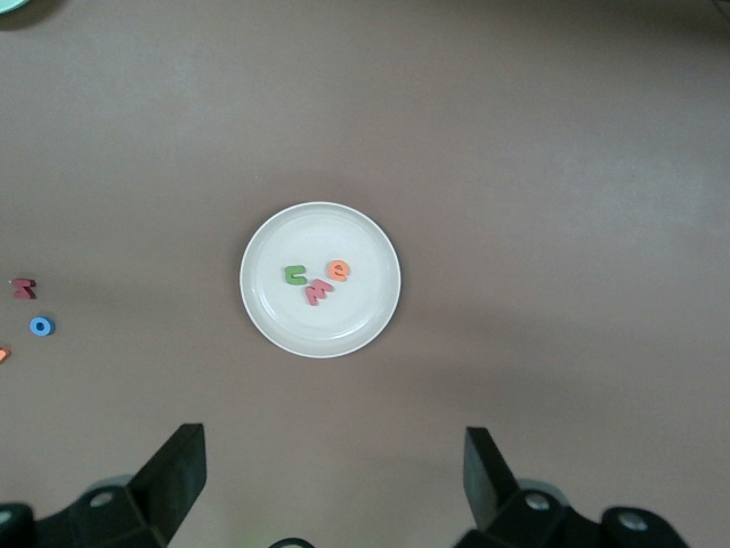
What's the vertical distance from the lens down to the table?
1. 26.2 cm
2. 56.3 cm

2.

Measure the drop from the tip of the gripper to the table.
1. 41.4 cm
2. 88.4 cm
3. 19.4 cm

1.

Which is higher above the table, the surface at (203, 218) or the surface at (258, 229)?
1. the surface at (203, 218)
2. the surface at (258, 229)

2.

